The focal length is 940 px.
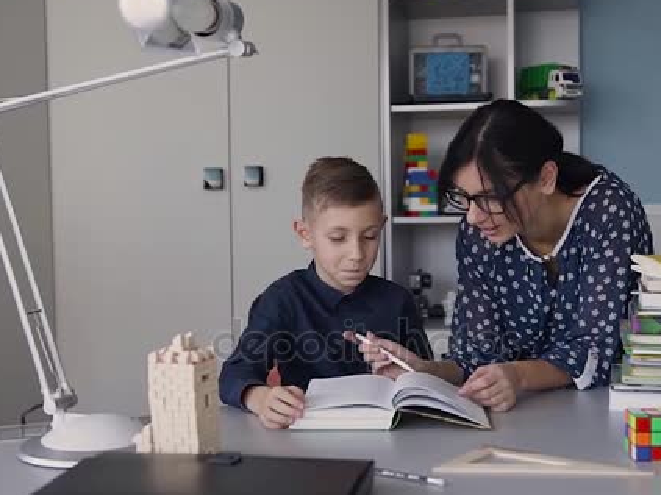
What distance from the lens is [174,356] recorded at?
930mm

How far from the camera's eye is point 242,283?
2.94 metres

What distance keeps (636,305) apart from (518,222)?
332 millimetres

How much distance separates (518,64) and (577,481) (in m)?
2.31

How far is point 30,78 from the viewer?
2.98m

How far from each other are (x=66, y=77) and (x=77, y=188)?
36cm

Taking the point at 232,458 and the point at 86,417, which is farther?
the point at 86,417

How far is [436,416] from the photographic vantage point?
1.18m

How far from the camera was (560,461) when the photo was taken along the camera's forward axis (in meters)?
1.00

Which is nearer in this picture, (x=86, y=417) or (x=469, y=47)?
(x=86, y=417)

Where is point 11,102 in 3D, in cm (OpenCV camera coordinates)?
(-38, -17, 114)

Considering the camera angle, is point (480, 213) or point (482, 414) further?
point (480, 213)

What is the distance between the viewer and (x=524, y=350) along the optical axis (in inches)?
66.8

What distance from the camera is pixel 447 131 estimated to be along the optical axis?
3155 millimetres

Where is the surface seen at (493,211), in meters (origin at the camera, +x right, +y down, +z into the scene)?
(0.27, -0.06, 1.57)

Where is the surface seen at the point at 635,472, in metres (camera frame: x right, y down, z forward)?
(0.32, 0.24, 0.97)

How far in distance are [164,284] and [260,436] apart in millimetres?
1868

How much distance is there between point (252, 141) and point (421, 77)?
56 centimetres

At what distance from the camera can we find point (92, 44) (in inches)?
119

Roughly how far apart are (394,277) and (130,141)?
3.08ft

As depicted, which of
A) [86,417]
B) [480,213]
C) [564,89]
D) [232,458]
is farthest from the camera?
[564,89]

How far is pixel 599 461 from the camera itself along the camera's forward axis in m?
1.03

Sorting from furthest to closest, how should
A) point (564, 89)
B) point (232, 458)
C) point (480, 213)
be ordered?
point (564, 89), point (480, 213), point (232, 458)
